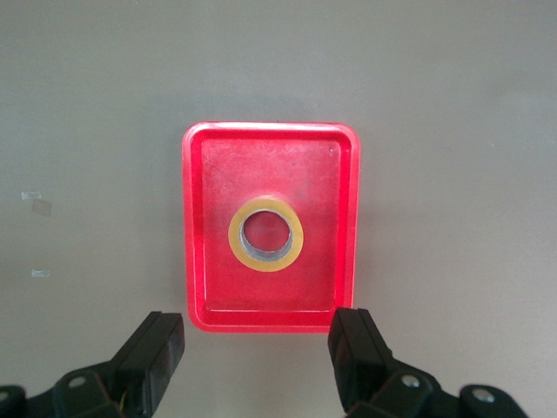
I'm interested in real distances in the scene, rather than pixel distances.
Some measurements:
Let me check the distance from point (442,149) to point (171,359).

507 mm

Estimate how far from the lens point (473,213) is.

541 mm

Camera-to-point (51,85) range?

508 mm

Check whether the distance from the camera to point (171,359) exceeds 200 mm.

No

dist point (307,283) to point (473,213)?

291 mm

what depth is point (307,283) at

559 mm

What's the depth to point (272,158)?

526 mm

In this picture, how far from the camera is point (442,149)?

524 mm

